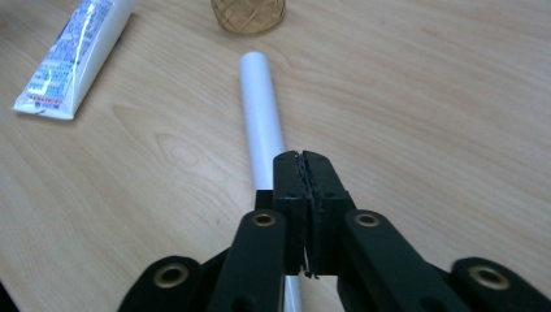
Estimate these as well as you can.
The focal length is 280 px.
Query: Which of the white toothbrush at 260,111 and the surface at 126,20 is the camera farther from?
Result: surface at 126,20
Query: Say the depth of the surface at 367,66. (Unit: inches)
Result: 9.5
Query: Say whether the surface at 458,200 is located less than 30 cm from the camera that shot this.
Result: yes
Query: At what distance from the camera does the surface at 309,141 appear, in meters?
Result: 0.208
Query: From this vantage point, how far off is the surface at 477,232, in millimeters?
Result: 167
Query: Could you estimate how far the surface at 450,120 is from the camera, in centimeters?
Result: 20.8
